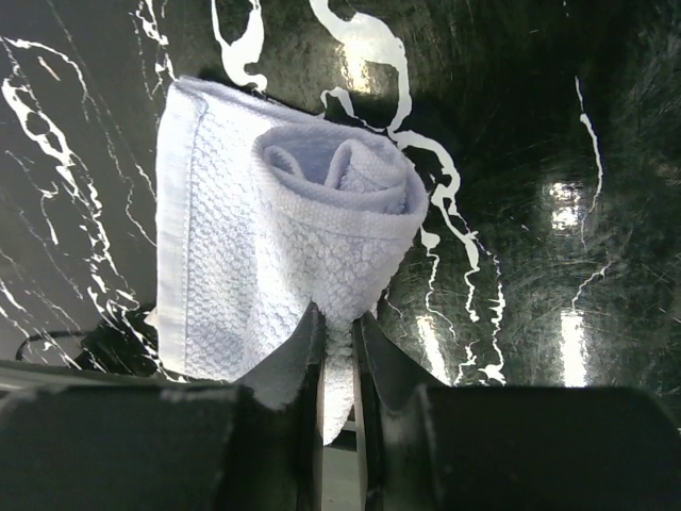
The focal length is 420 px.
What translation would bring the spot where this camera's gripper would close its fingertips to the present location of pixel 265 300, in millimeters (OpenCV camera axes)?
(-28, -4, 6)

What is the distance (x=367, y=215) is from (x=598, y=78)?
7.1 centimetres

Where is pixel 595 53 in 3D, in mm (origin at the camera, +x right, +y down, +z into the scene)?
(65, -53, 107)

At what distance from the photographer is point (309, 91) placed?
0.140 meters

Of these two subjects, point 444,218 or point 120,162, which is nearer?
point 444,218

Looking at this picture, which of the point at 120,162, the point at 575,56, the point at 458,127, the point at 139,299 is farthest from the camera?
the point at 139,299

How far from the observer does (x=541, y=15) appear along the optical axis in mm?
106

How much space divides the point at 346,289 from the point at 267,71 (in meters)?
0.080

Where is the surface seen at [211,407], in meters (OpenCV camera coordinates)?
(-0.011, 0.012, 0.034)

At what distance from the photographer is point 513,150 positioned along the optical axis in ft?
0.416

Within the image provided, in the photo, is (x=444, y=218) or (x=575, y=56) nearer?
(x=575, y=56)

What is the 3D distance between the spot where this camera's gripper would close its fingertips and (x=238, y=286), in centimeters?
5.9

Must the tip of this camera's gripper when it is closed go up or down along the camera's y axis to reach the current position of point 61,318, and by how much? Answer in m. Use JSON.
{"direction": "down", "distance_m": 0.025}

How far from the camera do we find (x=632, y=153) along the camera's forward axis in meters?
0.116

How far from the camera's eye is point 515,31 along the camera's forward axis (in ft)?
0.361

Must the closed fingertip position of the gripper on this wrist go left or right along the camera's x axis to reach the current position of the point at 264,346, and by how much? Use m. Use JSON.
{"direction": "left", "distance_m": 0.031}

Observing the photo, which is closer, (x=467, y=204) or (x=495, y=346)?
(x=467, y=204)

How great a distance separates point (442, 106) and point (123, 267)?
0.201m

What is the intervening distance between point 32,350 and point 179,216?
0.979ft

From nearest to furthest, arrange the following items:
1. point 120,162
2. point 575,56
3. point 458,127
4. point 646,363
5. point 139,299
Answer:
1. point 575,56
2. point 458,127
3. point 646,363
4. point 120,162
5. point 139,299

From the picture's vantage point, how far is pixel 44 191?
228 mm

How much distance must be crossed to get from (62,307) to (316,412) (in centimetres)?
29.2

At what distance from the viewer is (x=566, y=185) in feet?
0.416

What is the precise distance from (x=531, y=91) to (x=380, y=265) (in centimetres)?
6.5

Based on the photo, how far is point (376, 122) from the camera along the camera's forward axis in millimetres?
138

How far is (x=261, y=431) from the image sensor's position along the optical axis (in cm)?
4.5

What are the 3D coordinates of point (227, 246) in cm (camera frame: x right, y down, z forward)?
(-5.0, -0.6, 17.7)
